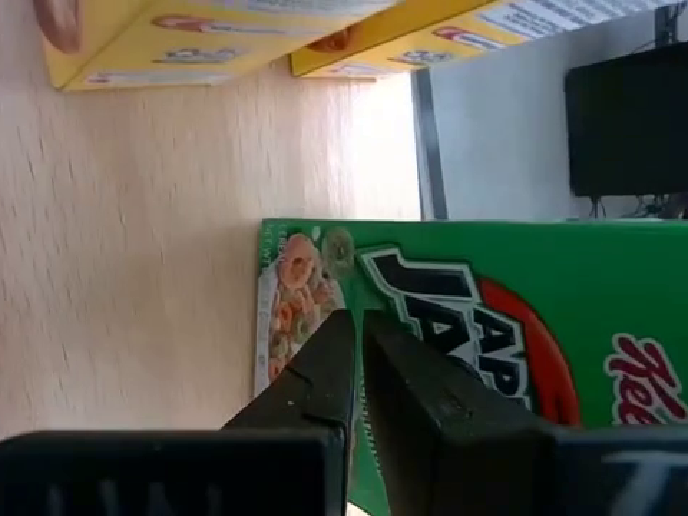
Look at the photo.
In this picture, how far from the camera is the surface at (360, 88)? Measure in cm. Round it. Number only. 17
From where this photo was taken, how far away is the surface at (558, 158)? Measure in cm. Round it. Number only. 212
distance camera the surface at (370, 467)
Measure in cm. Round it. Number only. 11
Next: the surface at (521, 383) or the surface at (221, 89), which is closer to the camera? surface at (521, 383)
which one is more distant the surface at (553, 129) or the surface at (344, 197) surface at (553, 129)
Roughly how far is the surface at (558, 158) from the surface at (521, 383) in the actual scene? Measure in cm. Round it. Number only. 227
